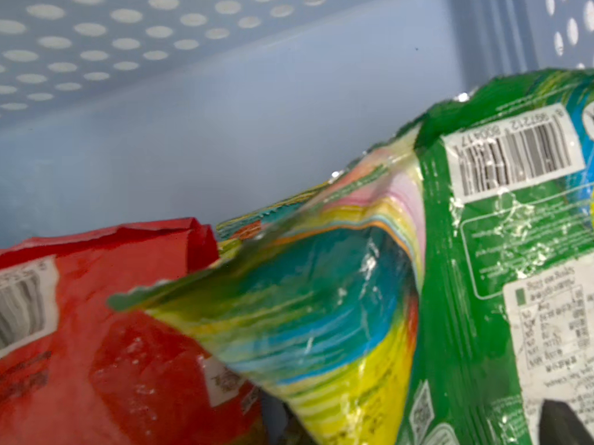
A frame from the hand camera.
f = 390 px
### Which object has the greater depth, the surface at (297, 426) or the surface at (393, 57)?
The surface at (393, 57).

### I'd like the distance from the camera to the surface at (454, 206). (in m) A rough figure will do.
About 0.09m.

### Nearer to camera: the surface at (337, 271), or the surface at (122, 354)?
The surface at (337, 271).

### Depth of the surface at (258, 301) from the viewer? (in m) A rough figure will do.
About 0.08m.

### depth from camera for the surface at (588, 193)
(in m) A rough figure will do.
About 0.08m.

